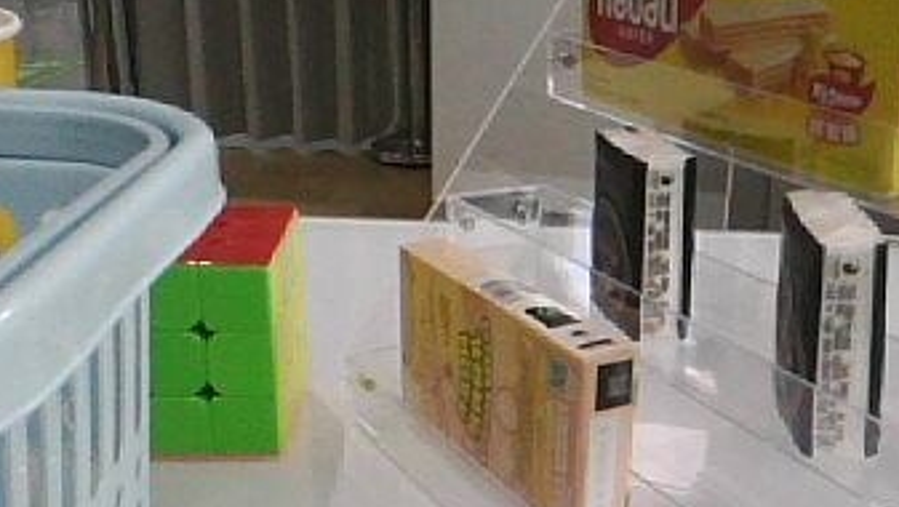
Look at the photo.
What length does the tissue have? 8.4 cm
Quick check: width of the tissue? 3.4 cm
How far are the pale carton at (521, 393) and the colour cube at (228, 332) from each other? 13.4 cm
How far is the tissue at (833, 326) to the yellow nabati box at (780, 20)? 13.6 cm
